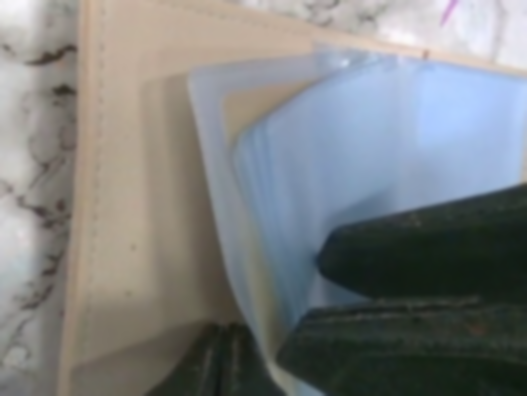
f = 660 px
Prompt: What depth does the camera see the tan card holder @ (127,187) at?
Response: Approximately 13.0 centimeters.

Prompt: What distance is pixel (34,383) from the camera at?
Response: I'd estimate 12.6 centimeters.

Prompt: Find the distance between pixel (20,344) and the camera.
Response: Depth: 12.3 centimeters.

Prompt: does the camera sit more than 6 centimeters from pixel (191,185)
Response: yes

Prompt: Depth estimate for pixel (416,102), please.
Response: Its depth is about 17.8 centimeters.

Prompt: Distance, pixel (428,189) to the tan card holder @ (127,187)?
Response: About 9.0 centimeters apart.

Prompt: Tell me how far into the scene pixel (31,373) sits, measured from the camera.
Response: 12.5 centimeters from the camera.

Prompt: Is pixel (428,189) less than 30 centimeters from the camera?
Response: yes

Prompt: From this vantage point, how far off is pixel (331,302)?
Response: It's 15.5 centimeters away.

